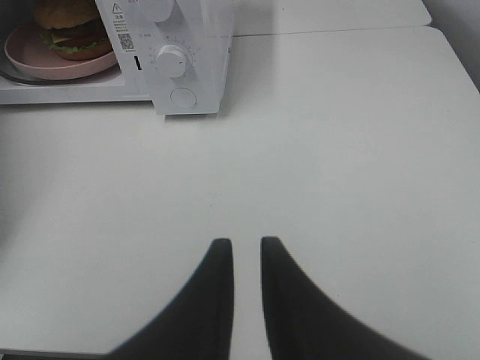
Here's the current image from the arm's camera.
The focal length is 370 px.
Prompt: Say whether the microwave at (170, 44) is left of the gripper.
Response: Yes

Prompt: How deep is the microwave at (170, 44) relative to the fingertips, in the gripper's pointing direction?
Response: Around 14.9 in forward.

